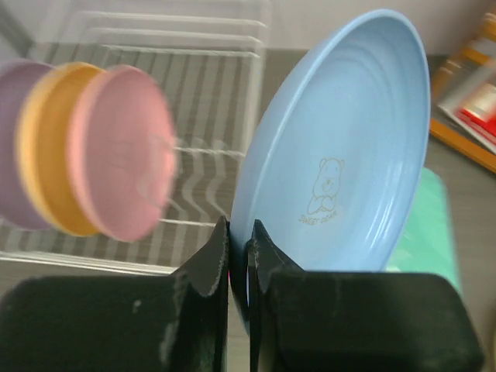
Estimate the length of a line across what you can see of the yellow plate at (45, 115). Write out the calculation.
Actual size ≈ 16.7 cm
Edges: (56, 226), (60, 66)
Apparent size = √((60 - 56)² + (226 - 66)²) = 160 px
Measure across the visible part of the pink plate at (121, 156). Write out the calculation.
Actual size ≈ 19.4 cm
Edges: (119, 66), (123, 240)
Apparent size = √((123 - 119)² + (240 - 66)²) = 174 px
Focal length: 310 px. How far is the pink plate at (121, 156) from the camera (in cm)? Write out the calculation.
Distance from the camera = focal length · actual size / apparent size = 310 · 19.4 / 174 = 34.6 cm
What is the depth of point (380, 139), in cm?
22.1
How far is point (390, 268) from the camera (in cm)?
40.4
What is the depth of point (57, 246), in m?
0.425
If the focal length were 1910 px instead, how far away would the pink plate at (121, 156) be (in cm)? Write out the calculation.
Distance from the camera = focal length · actual size / apparent size = 1910 · 19.4 / 174 = 213.0 cm
